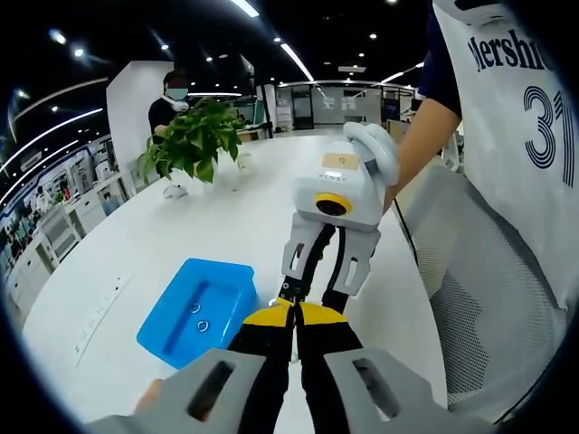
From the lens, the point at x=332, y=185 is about 12.1 centimeters away.
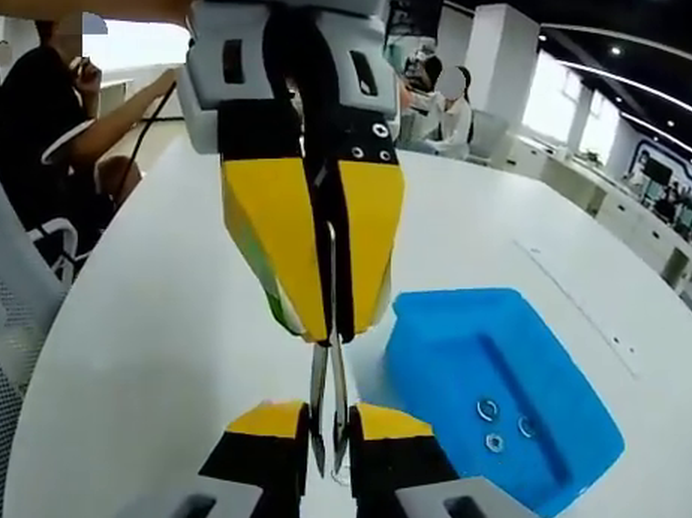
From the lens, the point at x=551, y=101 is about 407.7 centimeters away.
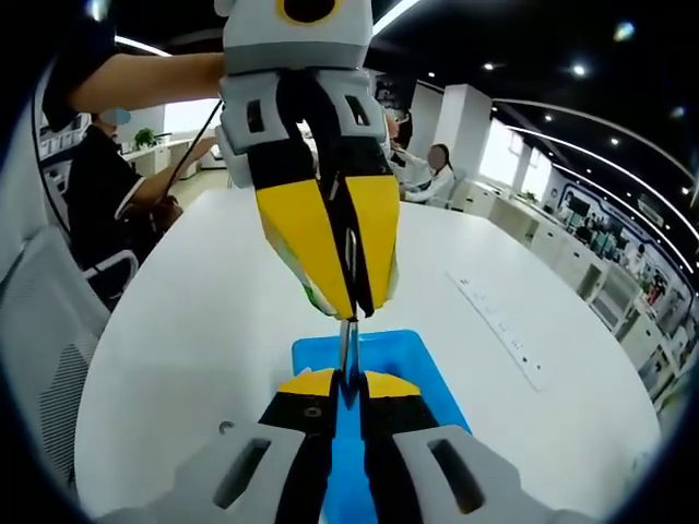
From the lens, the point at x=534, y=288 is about 47.4 centimeters away.
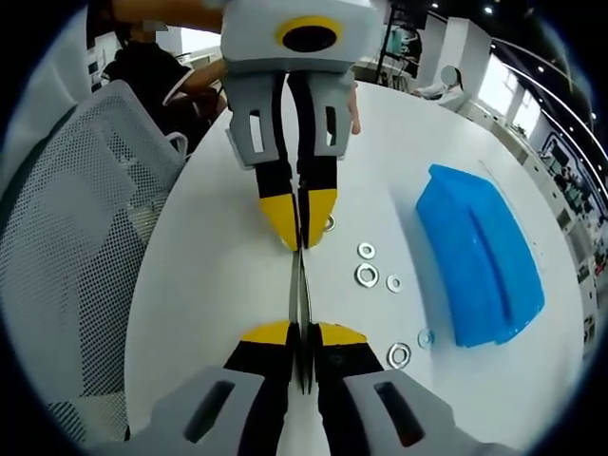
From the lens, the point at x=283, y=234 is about 13.7 centimeters away.
